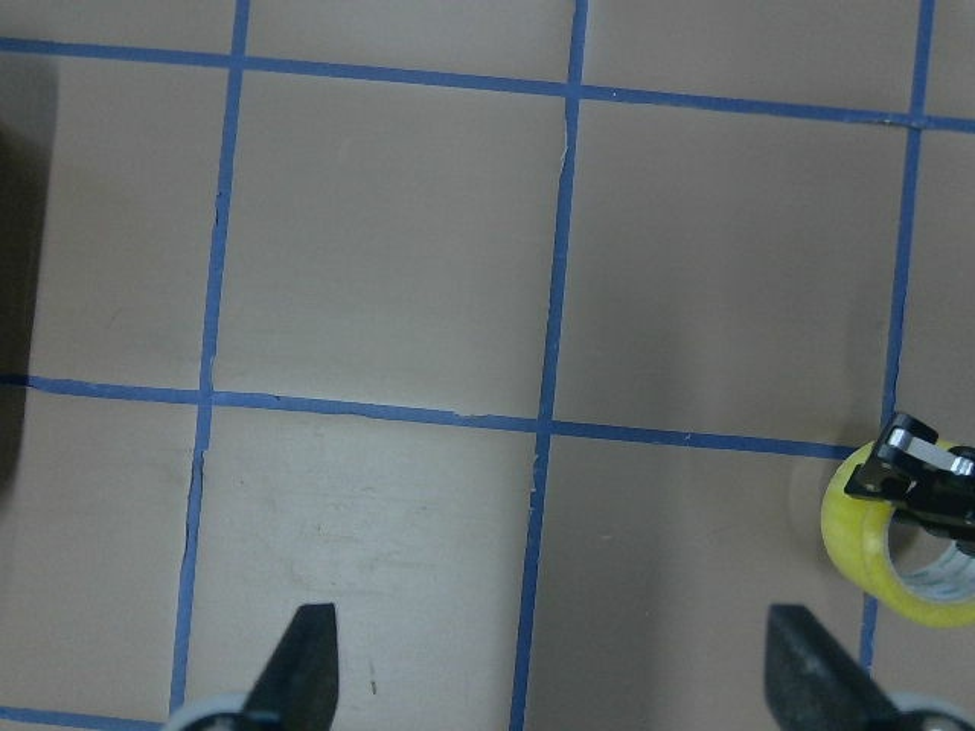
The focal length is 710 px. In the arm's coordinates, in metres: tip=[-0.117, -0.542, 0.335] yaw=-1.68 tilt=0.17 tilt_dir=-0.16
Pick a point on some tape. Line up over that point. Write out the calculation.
Tape: pixel (933, 594)
Spot straight below the gripper: (510, 475)
Gap right in the picture ≈ 0.250 m
Gap up in the picture ≈ -0.070 m
Picture right, in the arm's axes = (cos(yaw), sin(yaw)) = (cos(-1.68), sin(-1.68)) = (-0.109, -0.994)
Picture up, in the arm's axes = (-sin(yaw), cos(yaw)) = (0.994, -0.109)
Move = gap right × picture right + gap up × picture up = 0.250 × (-0.109, -0.994) + (-0.070) × (0.994, -0.109) = (-0.097, -0.241) m
Target = tip + move = (-0.117, -0.542) + (-0.097, -0.241) = (-0.214, -0.783) m
Length of the move = √((-0.097)² + (-0.241)²) = 0.260 m
Lined up before the move (within 0.02 m)? 0.260 ≥ 0.02, so no
